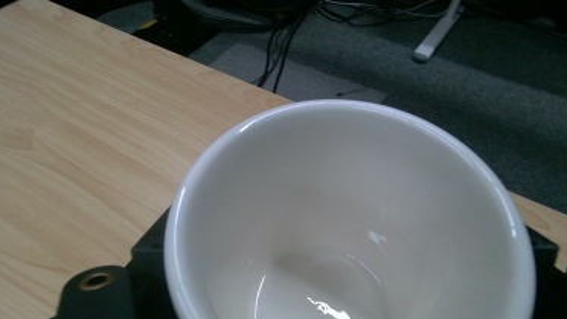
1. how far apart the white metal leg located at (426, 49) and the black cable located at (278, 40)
around 64.7 cm
